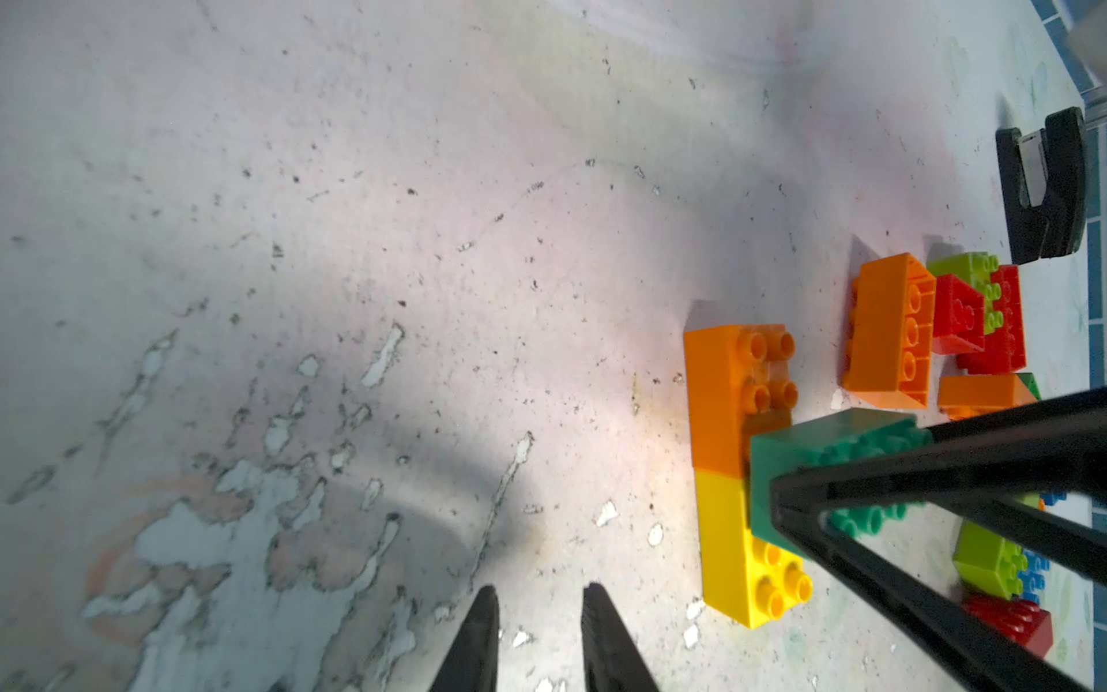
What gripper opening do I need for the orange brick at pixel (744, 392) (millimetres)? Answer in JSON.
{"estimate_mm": 38}
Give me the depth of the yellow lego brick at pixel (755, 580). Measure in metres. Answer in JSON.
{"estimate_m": 0.131}
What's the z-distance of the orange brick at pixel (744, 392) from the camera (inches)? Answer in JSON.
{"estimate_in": 5.0}
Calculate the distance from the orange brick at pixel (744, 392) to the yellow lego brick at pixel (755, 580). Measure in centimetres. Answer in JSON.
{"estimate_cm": 5.9}
